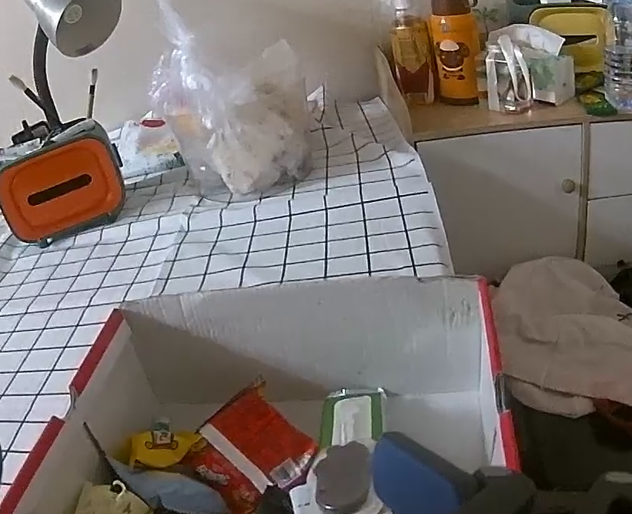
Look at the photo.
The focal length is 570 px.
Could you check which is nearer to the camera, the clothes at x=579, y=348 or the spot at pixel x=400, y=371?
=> spot at pixel x=400, y=371
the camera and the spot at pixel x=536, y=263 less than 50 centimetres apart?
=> nope
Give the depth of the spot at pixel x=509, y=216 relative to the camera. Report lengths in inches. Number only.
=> 35.9
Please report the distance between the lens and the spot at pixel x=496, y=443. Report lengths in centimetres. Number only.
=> 30.3
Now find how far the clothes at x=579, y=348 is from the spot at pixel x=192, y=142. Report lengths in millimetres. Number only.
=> 639
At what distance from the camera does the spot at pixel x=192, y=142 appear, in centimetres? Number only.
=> 78.3
